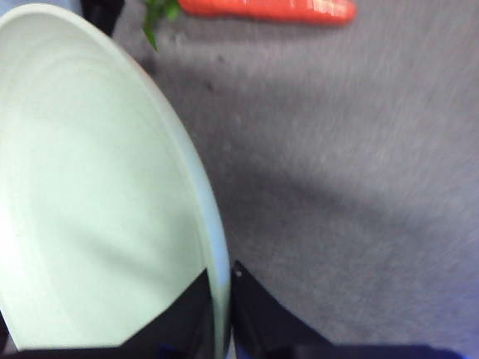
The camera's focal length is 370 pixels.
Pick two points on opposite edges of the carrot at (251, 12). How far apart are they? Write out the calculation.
Real size ≈ 13.4 cm
Opposite edges: (187, 12), (355, 12)
Size in pixels = 355 - 187 = 168 px
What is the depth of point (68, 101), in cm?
17.2
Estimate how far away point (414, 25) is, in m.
0.251
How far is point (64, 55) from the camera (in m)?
0.156
